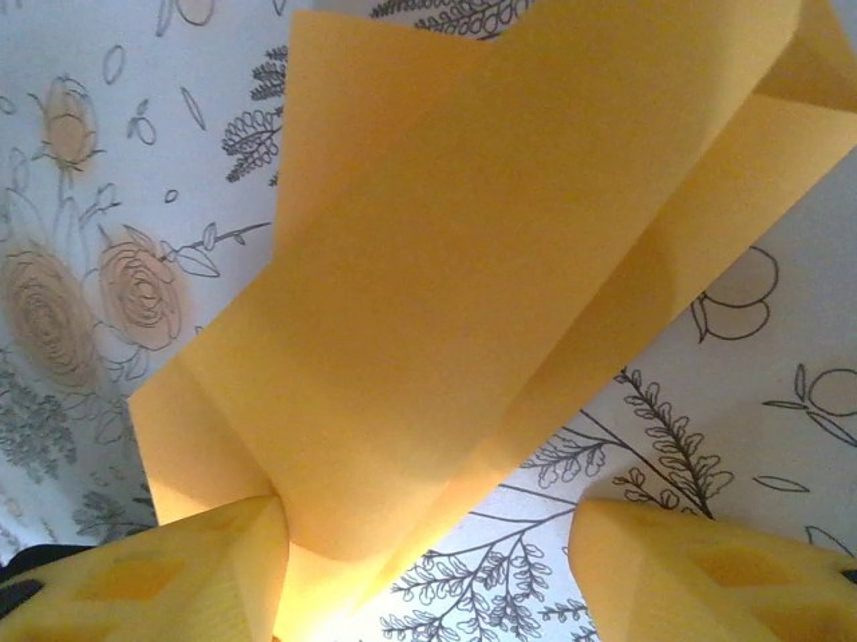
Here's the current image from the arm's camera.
Prompt: Please give the horizontal and the vertical move that line up the jaws with the paper @ 382,340.
Response: In the plane perpendicular to the gripper's axis, the tool must move to align with the paper @ 382,340 by 9 millimeters left and 35 millimeters up.

Prompt: I want to know how far the paper @ 382,340 is from the camera.
Response: In camera coordinates, the paper @ 382,340 has a depth of 79 millimeters.

